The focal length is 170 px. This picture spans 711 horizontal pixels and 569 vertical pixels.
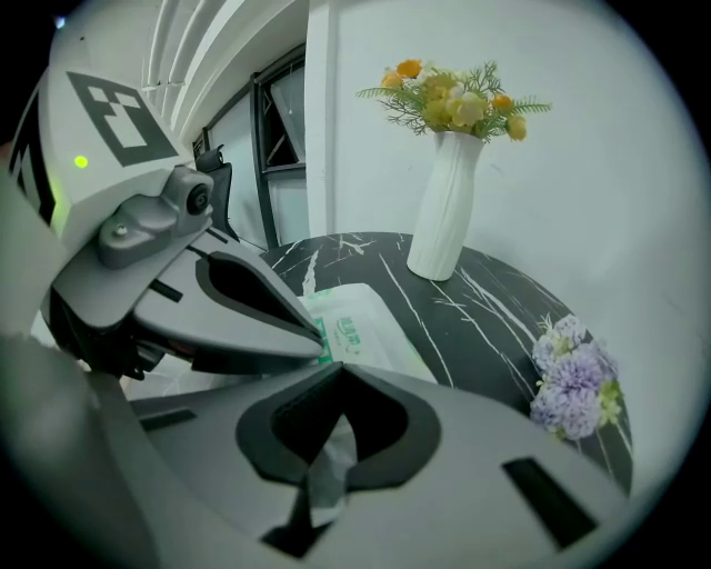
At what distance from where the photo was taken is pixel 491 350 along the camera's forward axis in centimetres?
16.6

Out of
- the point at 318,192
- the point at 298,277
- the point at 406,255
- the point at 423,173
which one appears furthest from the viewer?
the point at 318,192

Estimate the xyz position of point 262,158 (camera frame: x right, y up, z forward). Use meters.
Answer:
(-0.713, 1.038, 1.105)

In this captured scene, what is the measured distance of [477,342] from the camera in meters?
0.18

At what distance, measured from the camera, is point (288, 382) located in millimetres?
78

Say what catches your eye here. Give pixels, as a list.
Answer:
- crumpled white wipe [331,450]

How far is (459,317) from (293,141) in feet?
5.49

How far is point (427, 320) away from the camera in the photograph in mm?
210

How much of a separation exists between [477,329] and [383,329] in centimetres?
15.5

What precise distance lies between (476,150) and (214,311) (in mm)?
332

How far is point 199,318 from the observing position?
0.182 feet

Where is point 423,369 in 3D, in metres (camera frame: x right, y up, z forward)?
(0.061, -0.070, 0.122)

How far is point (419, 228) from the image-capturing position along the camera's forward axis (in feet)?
0.90

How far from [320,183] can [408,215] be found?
1.184 feet

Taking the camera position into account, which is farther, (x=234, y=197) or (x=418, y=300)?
(x=234, y=197)

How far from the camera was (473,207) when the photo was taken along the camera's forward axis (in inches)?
15.07

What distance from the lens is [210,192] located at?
7.2cm

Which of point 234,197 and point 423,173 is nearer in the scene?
point 423,173
